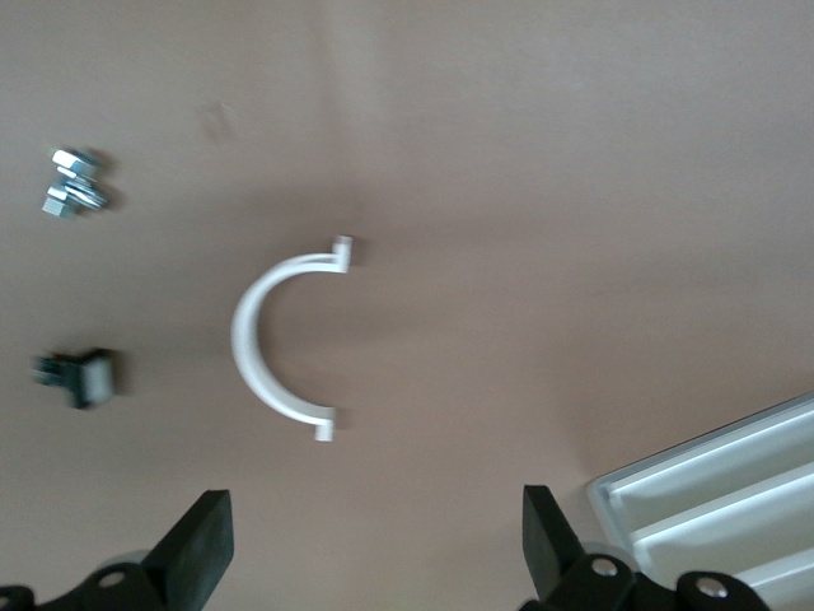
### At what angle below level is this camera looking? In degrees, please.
71°

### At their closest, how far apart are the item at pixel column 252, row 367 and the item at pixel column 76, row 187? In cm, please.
13.4 centimetres

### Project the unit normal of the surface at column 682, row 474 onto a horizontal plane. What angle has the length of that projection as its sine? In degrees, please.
19°

